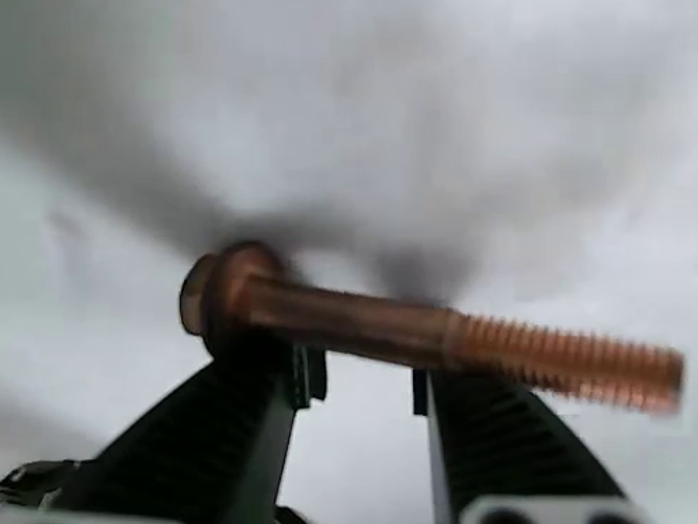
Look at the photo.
The spot at (544,125) or the spot at (150,325), which one's closer?
The nearer one is the spot at (544,125).

What distance separates the spot at (572,24) from the camera in mm?
70 mm.

Let me know the depth of the spot at (37,9). Give it in mm.
Its depth is about 81 mm.

For this image, determine the depth of the spot at (301,92). Give it in mm.
About 83 mm.

